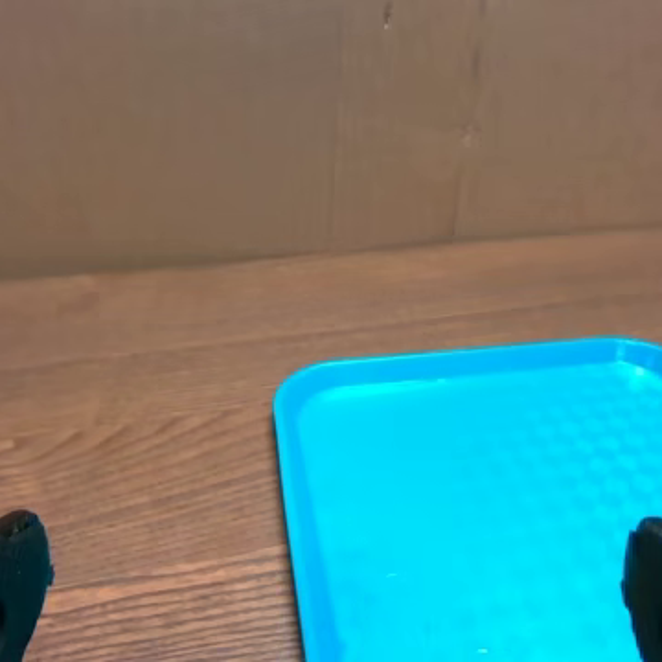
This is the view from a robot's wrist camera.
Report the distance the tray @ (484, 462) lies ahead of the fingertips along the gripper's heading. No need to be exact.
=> 21 cm
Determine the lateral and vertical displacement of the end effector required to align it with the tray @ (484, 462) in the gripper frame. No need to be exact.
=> right: 9 cm and down: 15 cm
